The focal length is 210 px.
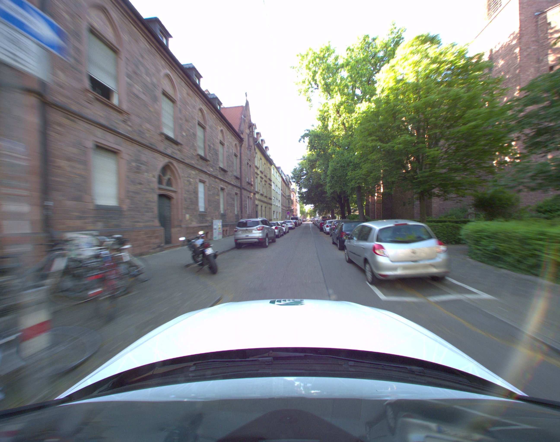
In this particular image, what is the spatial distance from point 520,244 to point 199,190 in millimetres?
14294

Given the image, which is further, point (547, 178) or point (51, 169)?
point (547, 178)

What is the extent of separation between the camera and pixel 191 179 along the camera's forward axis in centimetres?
1233

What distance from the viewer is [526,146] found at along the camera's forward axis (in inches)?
314

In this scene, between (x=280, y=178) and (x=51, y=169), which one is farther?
(x=280, y=178)

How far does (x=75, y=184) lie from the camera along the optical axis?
6.17m

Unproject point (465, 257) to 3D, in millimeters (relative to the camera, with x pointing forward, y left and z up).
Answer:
(7151, -6200, -1273)

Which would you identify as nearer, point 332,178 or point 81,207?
point 81,207

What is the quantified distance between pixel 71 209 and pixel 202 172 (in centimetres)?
804

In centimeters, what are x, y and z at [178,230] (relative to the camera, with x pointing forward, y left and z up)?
(1122, 563, -57)

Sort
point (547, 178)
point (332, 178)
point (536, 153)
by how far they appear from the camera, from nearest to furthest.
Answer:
point (547, 178) < point (536, 153) < point (332, 178)

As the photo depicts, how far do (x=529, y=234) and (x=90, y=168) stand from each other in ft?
39.4

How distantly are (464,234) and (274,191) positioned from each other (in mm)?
34777

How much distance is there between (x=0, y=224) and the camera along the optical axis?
15.9 ft

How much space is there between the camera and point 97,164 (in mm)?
7019

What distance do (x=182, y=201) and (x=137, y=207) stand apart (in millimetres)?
3046

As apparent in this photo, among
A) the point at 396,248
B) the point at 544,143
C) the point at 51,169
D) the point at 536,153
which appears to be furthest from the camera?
the point at 536,153

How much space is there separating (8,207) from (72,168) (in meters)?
1.70

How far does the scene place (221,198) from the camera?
17.1 metres

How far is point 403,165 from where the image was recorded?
1231 centimetres

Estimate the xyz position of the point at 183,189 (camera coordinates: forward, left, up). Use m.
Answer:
(11.59, 5.53, 1.65)

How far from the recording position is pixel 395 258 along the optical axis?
4.55 metres

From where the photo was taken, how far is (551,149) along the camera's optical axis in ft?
24.2
